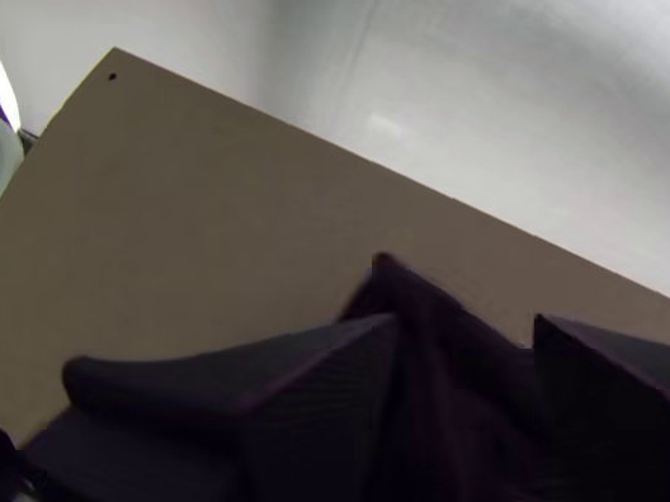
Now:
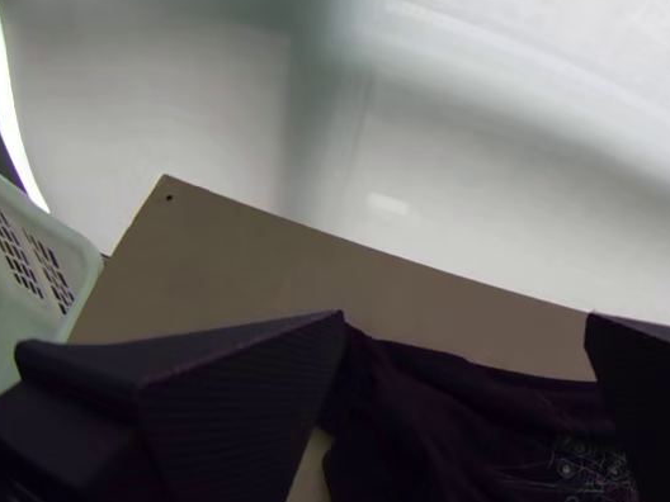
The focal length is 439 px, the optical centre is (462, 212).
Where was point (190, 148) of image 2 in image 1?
[159, 22]
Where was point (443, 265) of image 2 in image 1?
[454, 195]
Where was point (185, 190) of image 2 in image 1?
[137, 68]
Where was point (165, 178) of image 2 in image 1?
[115, 51]
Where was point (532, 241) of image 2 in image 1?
[570, 180]
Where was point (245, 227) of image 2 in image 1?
[204, 118]
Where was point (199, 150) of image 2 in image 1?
[169, 23]
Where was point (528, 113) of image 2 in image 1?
[606, 11]
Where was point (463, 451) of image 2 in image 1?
[466, 458]
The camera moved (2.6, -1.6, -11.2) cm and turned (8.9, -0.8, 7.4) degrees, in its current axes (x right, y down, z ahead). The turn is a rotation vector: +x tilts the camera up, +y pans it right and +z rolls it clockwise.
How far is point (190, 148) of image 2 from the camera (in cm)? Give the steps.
Match in image 1: (159, 22)
Lens distortion: too large to triangulate
Estimated depth ≈ 45.0 cm
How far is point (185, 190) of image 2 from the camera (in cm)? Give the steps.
Match in image 1: (137, 68)
Lens distortion: too large to triangulate
Estimated depth ≈ 38.9 cm
